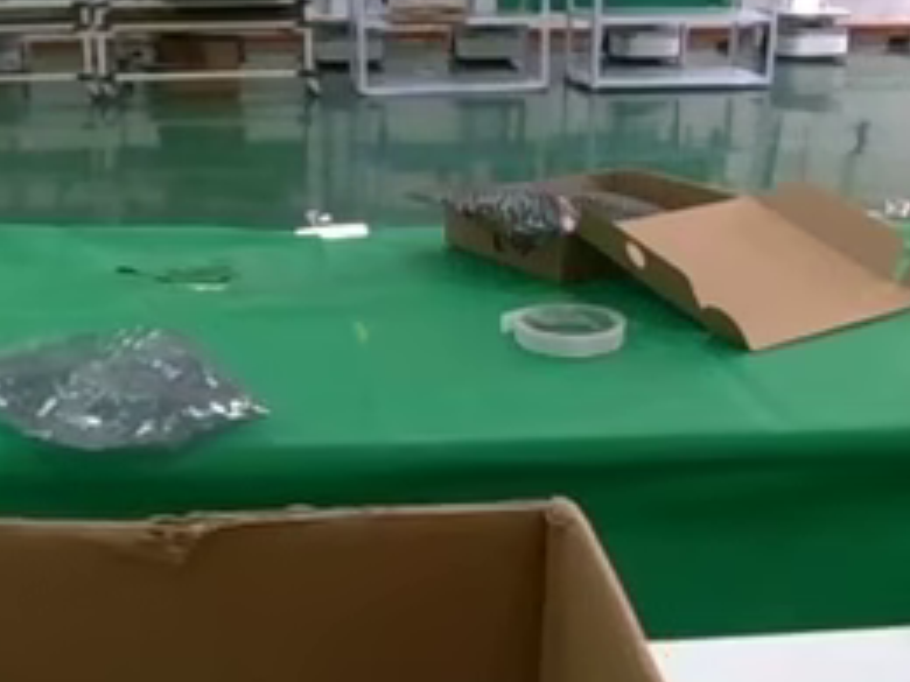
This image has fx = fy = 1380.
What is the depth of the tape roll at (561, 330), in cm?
108.6
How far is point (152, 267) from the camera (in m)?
1.280
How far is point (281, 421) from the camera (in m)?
0.921
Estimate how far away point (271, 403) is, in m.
0.957
